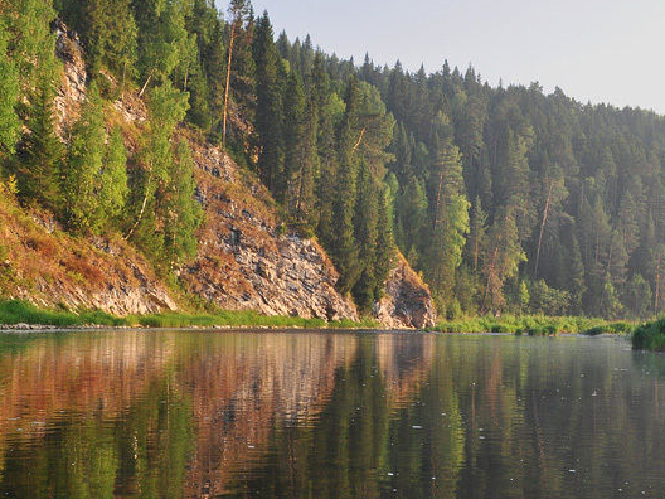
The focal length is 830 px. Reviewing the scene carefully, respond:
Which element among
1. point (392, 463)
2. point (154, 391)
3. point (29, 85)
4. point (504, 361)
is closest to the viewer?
point (392, 463)

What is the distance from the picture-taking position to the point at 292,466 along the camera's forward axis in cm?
989

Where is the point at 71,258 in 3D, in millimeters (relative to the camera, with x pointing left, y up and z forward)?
(20832, -794, 66694)

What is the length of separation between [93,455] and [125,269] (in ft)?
216

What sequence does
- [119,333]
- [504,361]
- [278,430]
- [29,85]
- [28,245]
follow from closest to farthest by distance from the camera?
[278,430]
[504,361]
[119,333]
[28,245]
[29,85]

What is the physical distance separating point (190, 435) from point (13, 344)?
78.3 feet

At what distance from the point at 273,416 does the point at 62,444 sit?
4338mm

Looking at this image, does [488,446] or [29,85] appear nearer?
[488,446]

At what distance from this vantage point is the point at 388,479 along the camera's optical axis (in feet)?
30.6

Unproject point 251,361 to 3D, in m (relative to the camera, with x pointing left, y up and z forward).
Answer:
(2.90, -4.00, 29.60)

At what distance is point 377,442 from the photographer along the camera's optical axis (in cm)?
1185

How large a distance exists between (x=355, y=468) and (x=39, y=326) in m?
47.2

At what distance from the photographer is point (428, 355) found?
123ft

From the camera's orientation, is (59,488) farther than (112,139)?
No

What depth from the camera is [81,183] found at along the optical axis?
70.5 m

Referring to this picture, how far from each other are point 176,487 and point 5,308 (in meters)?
48.0

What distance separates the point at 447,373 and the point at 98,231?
52941mm

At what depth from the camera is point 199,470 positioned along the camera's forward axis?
9532 mm

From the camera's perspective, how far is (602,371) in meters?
28.7

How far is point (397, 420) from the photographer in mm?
14407

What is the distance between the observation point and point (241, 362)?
93.9 feet

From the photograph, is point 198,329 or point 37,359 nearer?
point 37,359

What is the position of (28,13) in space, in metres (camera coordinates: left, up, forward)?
(26.81, 20.79, 74.44)
